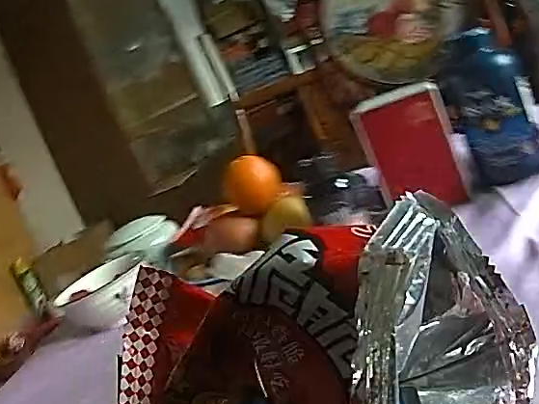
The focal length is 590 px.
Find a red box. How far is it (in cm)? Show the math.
Position in the image: (405, 127)
Edges: (374, 164), (452, 138)
Span in the image = √((452 - 374)² + (164 - 138)²) = 82 px
Actual span ≈ 9.4 cm
Distance from the camera = focal length · actual span / span in the image = 590 · 9.4 / 82 = 67.6 cm
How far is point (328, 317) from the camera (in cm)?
12.3
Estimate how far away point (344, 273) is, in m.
0.12
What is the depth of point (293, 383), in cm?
12.3
